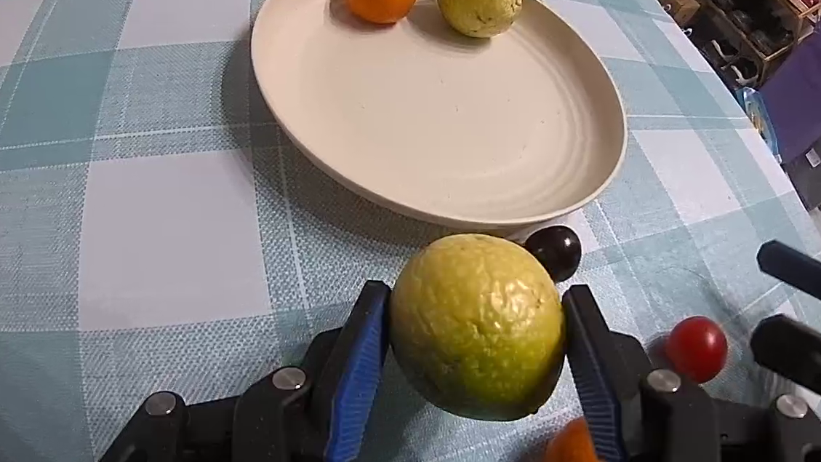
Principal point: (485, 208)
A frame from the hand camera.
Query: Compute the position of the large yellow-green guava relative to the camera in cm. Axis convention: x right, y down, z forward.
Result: (0.0, 3.3, 9.5)
